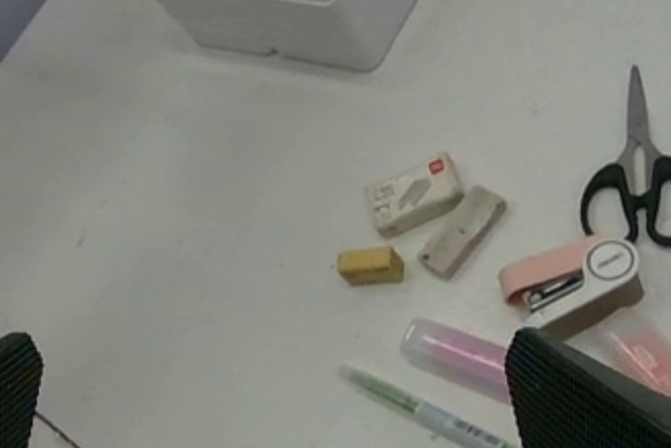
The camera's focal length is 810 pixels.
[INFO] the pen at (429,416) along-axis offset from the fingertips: 10.9 cm.
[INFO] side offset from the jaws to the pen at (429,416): Right 7.7 cm.
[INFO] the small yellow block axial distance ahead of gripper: 19.2 cm.
